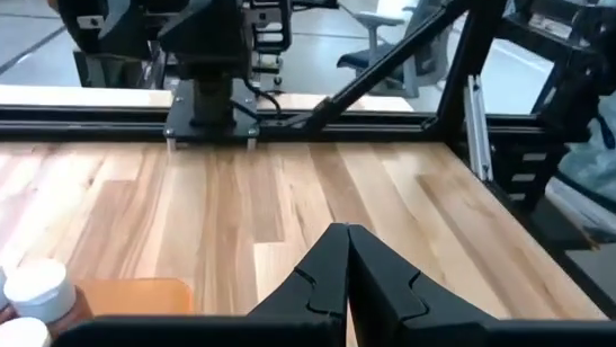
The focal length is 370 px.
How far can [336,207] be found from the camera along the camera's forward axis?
43.0 cm

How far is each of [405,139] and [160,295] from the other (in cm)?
45.1

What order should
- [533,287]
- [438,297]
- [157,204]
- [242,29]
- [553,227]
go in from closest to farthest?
[438,297], [242,29], [533,287], [157,204], [553,227]

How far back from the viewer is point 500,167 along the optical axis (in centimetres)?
63.9

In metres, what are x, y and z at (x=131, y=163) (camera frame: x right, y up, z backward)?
(-0.224, 0.012, -0.465)

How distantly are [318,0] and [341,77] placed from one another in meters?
1.586

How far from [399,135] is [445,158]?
0.079m

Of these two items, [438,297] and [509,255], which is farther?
[509,255]

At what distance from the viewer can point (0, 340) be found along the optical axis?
15.5 centimetres

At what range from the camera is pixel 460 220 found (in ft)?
1.408

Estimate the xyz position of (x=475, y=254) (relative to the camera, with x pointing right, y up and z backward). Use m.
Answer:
(0.179, -0.086, -0.382)

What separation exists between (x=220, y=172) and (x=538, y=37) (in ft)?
2.063

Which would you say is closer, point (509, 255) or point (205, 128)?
point (509, 255)

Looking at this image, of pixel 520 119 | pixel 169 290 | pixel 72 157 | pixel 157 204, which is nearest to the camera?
pixel 169 290

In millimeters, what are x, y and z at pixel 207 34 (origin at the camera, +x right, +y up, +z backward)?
(-77, 107, -285)

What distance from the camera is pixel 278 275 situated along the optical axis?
1.101ft

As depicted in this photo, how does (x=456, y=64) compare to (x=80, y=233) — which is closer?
(x=80, y=233)

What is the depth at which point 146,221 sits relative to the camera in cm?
38.0

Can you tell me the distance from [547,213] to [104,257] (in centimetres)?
222.2

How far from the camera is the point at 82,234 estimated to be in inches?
14.03

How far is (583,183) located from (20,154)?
8.583ft

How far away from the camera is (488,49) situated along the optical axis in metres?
0.518

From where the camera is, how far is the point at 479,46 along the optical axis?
0.516 metres
